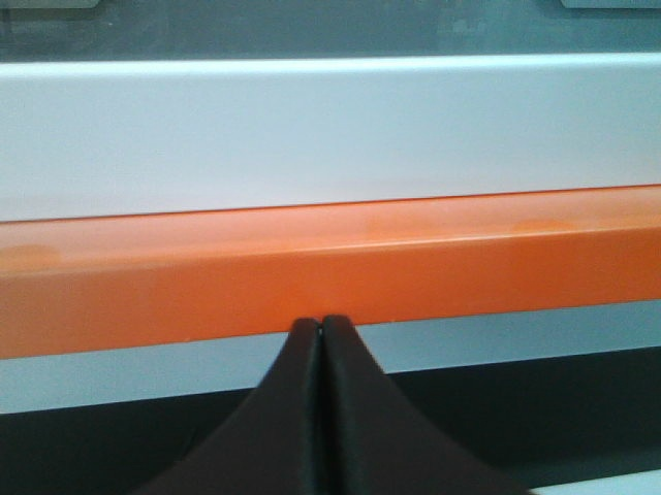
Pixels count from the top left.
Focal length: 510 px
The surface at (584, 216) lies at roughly 13.2 cm from the camera.
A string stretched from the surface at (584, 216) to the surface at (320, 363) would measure 8.1 cm.
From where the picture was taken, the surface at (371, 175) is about 13.6 cm away.
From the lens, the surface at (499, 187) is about 14.3 cm away.
